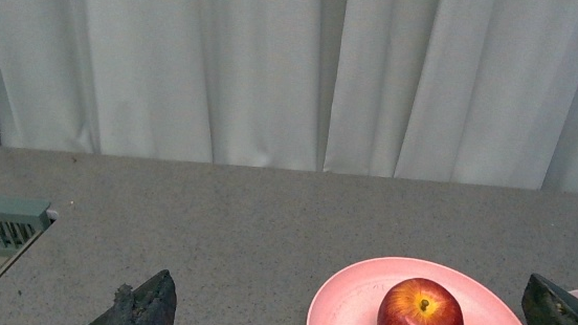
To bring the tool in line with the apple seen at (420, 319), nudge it right.
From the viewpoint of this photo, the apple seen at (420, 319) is 37.5 cm away.
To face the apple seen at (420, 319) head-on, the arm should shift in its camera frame down.
